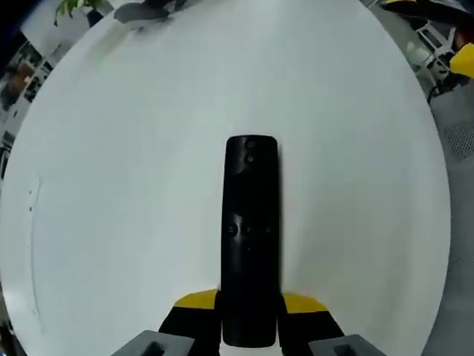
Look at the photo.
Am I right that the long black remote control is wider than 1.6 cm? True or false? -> True.
